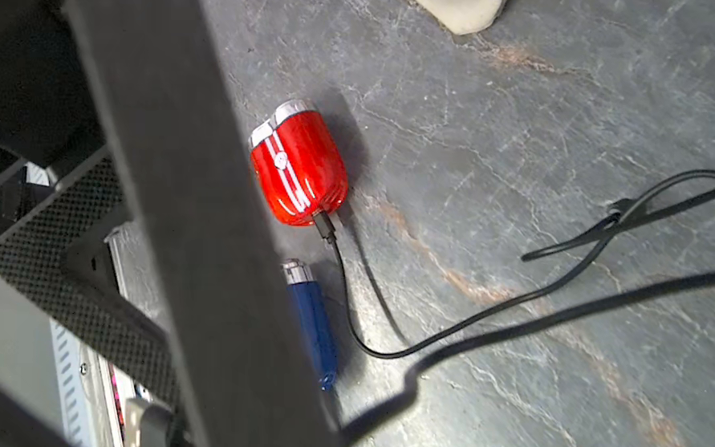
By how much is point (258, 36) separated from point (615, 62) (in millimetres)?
232

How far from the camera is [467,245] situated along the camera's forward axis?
1.005 feet

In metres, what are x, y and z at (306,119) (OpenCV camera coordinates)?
(-0.033, -0.061, 0.337)

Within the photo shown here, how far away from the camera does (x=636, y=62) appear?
0.909 ft

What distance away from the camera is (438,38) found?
0.326m

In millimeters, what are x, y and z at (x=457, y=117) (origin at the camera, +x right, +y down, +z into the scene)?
(50, -55, 316)

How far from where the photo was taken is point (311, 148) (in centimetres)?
33.1

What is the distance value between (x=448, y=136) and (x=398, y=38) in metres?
0.067

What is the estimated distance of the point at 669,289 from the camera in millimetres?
265

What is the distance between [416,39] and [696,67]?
127 mm

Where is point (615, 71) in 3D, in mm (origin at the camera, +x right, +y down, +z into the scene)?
(110, -66, 281)

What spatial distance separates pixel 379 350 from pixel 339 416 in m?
0.044

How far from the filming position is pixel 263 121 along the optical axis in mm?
390

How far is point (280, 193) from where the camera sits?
1.095 feet

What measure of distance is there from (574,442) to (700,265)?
0.084 metres

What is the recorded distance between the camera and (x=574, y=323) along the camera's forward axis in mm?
280

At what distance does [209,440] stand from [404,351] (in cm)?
26.0

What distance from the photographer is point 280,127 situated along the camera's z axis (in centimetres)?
33.6
